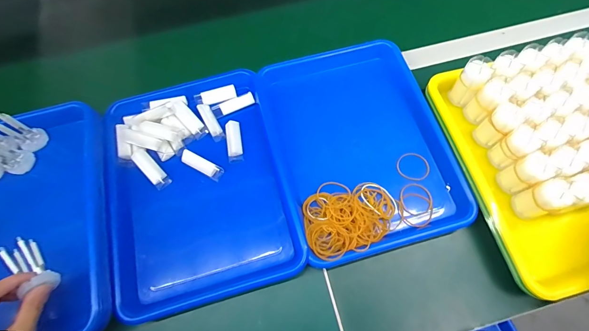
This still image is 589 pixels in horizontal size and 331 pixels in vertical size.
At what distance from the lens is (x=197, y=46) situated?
0.71 m

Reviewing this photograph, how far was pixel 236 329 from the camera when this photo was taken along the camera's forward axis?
403 mm

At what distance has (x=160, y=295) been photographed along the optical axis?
40.3 centimetres

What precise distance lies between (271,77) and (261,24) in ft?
0.85

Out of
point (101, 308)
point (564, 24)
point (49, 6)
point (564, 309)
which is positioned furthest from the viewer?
point (564, 309)

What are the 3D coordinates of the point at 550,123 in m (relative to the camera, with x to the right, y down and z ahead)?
(0.332, -0.054, 0.378)

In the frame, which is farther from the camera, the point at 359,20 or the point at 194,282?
the point at 359,20

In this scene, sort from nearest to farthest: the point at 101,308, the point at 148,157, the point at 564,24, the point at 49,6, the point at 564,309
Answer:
the point at 101,308, the point at 148,157, the point at 564,24, the point at 49,6, the point at 564,309

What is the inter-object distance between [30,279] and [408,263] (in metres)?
0.45

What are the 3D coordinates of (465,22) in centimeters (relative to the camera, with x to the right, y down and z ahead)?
(42.2, -35.0, 73.0)

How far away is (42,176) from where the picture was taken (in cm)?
46.3

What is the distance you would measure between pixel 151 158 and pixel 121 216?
0.302 ft

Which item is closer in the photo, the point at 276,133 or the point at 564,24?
the point at 276,133

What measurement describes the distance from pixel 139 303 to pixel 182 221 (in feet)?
0.38

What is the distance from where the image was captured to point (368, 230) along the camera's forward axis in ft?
1.32

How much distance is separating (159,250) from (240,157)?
0.17 meters

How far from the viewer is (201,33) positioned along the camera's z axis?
688 millimetres

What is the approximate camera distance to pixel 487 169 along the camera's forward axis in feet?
1.40

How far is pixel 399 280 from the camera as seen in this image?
406mm

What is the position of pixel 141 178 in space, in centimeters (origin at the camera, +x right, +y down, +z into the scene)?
(-22.9, 1.9, 46.3)

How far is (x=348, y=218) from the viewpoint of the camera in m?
0.40

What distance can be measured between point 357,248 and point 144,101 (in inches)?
15.74
